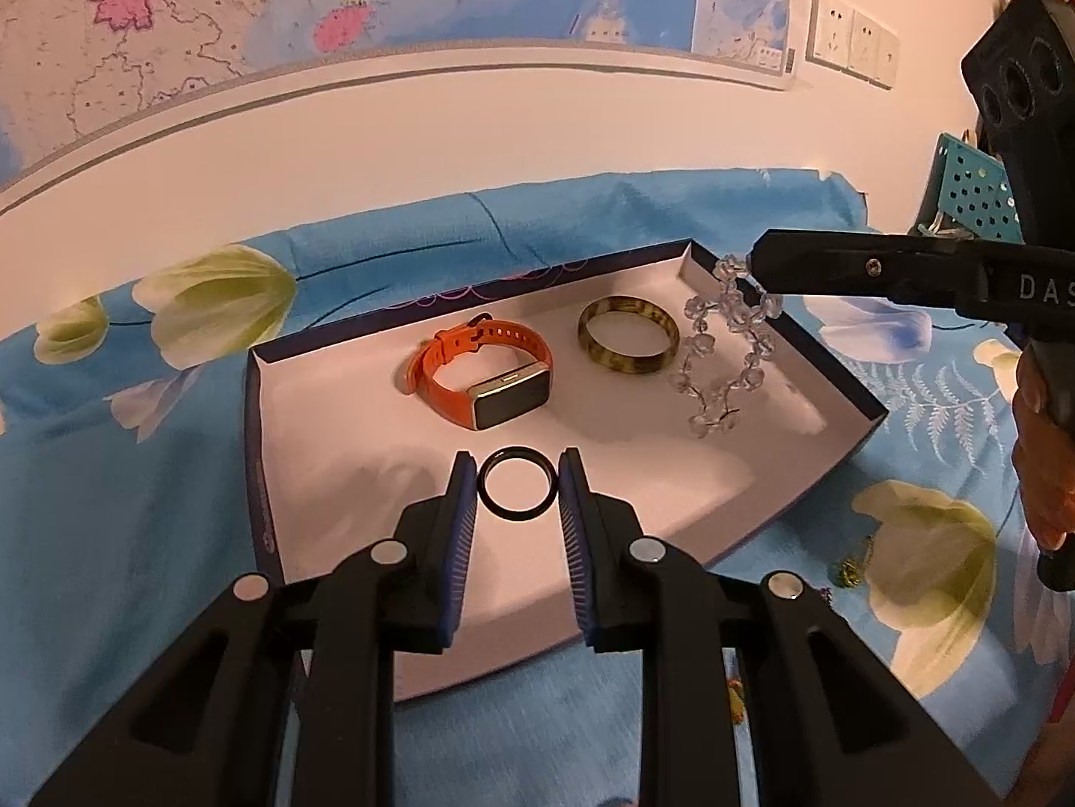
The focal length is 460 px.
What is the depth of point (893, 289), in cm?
9.8
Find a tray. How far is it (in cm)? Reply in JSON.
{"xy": [342, 451], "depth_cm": 20.6}
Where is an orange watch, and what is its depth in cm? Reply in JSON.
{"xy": [520, 389], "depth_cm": 21.5}
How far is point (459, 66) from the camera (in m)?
0.27
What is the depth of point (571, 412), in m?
0.23
